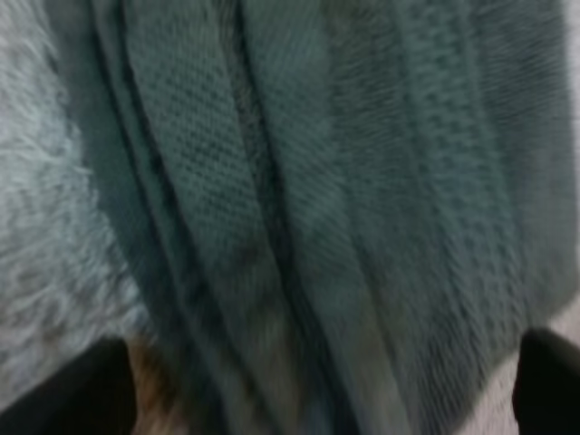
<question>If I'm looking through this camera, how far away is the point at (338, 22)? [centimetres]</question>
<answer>I'd estimate 11.8 centimetres.</answer>
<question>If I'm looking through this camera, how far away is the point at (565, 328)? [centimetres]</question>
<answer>I'd estimate 18.2 centimetres.</answer>
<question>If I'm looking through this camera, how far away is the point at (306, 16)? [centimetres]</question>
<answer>I'd estimate 11.3 centimetres.</answer>
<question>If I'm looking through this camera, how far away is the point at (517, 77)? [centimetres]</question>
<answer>I'd estimate 15.5 centimetres.</answer>
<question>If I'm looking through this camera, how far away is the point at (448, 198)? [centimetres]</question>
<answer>I'd estimate 14.0 centimetres.</answer>
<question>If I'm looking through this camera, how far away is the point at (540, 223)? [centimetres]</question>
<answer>I'd estimate 16.6 centimetres.</answer>
